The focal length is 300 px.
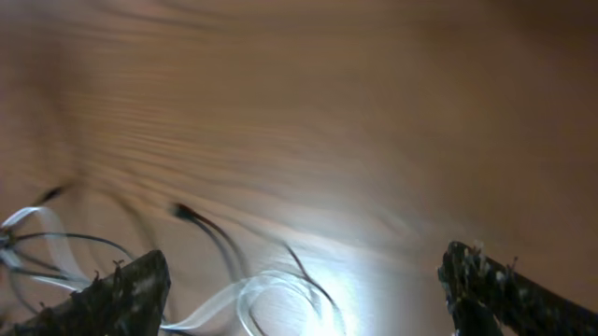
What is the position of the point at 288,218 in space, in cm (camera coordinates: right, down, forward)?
(-0.7, 4.9, 28.5)

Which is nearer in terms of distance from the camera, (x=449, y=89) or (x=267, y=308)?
(x=449, y=89)

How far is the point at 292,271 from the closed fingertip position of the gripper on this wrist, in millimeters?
205

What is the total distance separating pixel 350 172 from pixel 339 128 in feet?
0.13

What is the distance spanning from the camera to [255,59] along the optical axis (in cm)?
27.6

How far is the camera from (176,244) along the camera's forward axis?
0.34 m

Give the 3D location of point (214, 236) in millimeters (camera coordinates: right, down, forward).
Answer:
(-85, 73, 317)

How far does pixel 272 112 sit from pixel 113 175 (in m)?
0.22

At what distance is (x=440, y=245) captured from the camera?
241 mm

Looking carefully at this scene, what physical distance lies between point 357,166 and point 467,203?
88 millimetres

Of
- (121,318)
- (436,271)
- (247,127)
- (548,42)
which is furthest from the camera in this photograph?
(247,127)

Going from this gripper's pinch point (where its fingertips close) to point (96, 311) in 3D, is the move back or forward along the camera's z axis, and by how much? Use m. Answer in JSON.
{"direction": "back", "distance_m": 0.030}

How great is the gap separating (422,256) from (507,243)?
61mm

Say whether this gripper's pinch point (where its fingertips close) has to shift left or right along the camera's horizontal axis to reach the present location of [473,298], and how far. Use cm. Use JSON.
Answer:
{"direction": "right", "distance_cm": 4.7}

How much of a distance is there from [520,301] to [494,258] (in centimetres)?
20.1

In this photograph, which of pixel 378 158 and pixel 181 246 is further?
pixel 181 246

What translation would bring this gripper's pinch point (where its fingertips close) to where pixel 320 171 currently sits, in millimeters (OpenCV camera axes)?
(22, -31, 173)

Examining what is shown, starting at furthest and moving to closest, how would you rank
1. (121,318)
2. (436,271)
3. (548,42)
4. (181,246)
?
(181,246), (436,271), (548,42), (121,318)

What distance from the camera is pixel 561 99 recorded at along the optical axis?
0.20 m

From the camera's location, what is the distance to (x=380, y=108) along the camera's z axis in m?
0.24

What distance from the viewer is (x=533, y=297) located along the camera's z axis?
0.201ft

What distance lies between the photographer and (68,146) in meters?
0.38

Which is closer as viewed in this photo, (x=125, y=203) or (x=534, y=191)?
(x=534, y=191)

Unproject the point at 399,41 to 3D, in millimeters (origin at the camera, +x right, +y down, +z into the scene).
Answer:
(80, -97, 233)

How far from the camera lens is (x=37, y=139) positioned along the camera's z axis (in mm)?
397

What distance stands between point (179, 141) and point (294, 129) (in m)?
0.13

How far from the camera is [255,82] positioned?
0.915 ft
